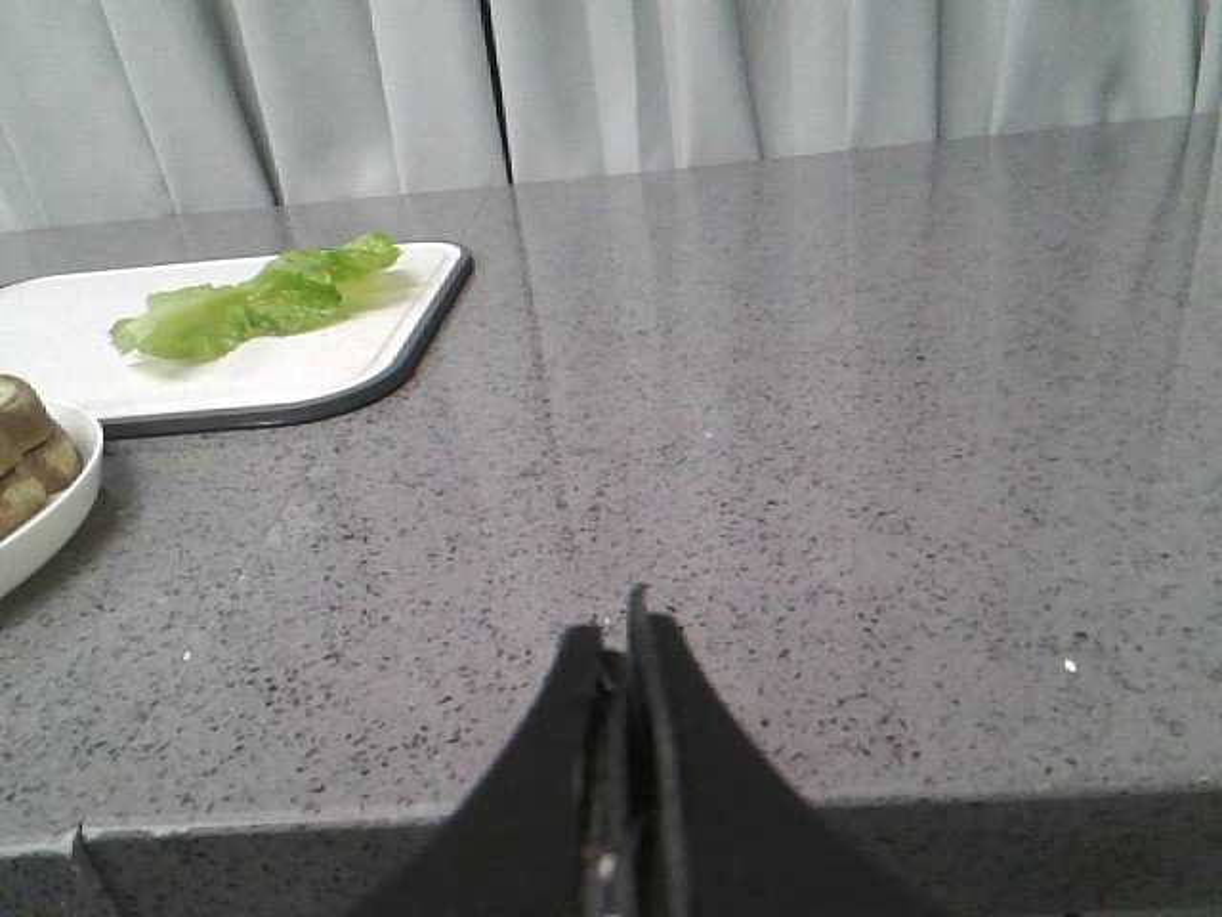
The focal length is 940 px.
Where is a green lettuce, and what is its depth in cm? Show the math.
Location: (258, 298)
Endpoints: (116, 345), (394, 264)
Apparent span = √((394 - 116)² + (345 - 264)²) = 290 px
Actual span ≈ 13.8 cm
Distance from the camera = focal length × actual span / apparent span = 940 × 13.8 / 290 = 44.7 cm
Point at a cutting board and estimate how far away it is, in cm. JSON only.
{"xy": [289, 373], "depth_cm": 42.2}
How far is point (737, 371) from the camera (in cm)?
38.8
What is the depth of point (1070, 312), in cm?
40.5
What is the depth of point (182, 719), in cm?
23.7
